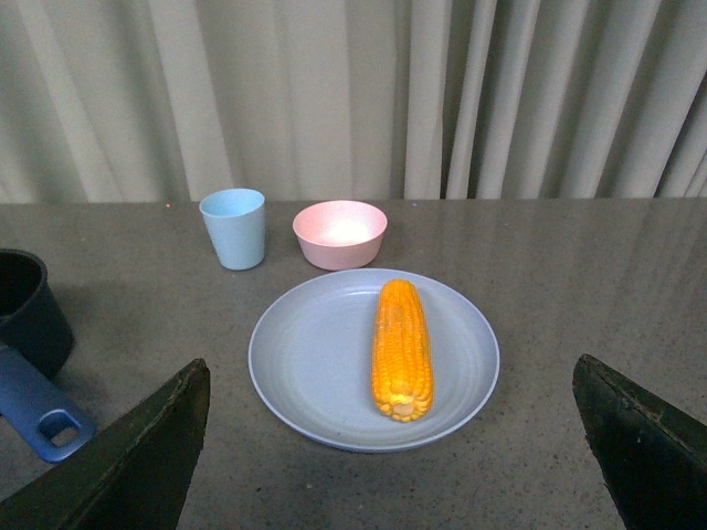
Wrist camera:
Question: Suppose someone rolled the corn directly at the cup. Would it head toward the left or right of the photo?
Answer: left

Question: After a top-bottom mirror of this image, would the cup sit in the right or left half?
Answer: left

Question: Of the statements the cup is nearer or the corn is nearer, regarding closeness to the lens, which one holds?
Answer: the corn is nearer

